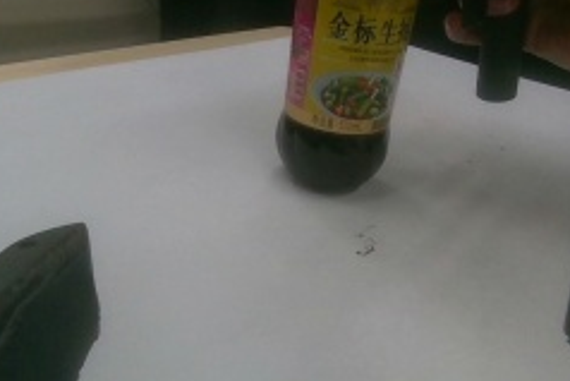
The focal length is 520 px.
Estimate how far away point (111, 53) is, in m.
0.547
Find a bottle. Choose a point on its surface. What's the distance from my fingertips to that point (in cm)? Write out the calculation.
Where the fingertips would meet: pixel (324, 245), depth ~ 11.4 cm
Bottle: pixel (353, 25), depth ~ 24.8 cm
Forward = object depth - fingertip depth = 24.8 - 11.4 = 13.4 cm
Right of the fingertips ~ 2.5 cm
Down from the fingertips ~ -9.6 cm
Distance = sqrt(forward**2 + right**2 + down**2) = sqrt(13.4**2 + 2.5**2 + (-9.6)**2) = 16.7 cm
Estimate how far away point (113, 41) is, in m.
1.803
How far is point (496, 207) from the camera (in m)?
0.312
